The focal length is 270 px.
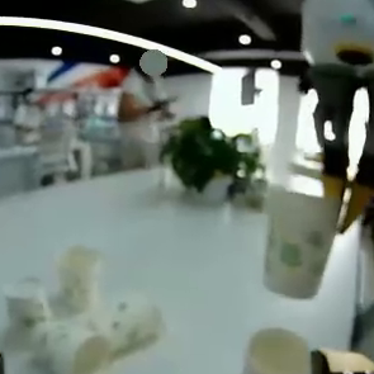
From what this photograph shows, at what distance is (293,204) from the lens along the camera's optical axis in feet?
0.614

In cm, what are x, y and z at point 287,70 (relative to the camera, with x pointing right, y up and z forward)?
(207.0, 244.4, 491.5)

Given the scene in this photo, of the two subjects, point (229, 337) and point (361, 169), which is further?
point (229, 337)

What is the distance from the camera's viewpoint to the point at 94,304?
382 mm

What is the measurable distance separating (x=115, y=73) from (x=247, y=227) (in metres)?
5.732

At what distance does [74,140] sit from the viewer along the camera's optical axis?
2.897 m

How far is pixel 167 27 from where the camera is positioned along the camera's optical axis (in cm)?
405.3

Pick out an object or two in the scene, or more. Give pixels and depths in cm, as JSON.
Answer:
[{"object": "single upright cup", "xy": [277, 365], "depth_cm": 20.4}, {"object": "potted plant", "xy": [206, 157], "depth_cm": 88.8}, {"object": "long white table", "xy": [149, 247], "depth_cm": 60.2}]

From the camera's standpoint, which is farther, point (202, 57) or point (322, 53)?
point (202, 57)

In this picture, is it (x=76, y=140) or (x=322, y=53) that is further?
(x=76, y=140)

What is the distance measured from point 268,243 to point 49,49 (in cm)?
561.5

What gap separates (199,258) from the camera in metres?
0.577

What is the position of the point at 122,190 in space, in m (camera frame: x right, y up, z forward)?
(-0.260, -0.012, 1.076)

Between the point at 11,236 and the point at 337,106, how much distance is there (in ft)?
2.386

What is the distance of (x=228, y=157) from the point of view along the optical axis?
0.901 meters

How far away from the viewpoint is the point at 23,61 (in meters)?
4.007

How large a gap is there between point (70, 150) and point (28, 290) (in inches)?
112.68

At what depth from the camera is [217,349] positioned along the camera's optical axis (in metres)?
0.320
